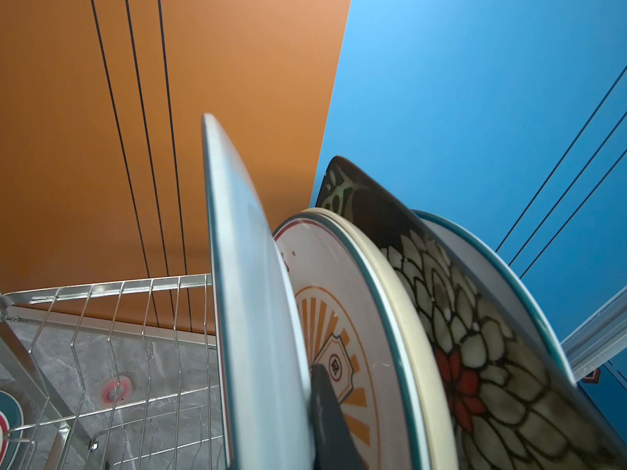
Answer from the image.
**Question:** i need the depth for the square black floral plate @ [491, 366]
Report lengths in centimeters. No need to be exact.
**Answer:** 10 centimeters

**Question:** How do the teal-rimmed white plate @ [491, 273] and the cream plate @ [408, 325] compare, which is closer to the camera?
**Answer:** the cream plate

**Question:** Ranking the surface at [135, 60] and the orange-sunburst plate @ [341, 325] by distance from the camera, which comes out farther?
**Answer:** the surface at [135, 60]

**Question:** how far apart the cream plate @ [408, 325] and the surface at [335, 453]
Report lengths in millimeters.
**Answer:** 46 millimeters

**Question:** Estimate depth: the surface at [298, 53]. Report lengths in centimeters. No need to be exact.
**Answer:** 30 centimeters

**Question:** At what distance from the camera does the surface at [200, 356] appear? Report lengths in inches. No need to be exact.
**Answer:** 21 inches

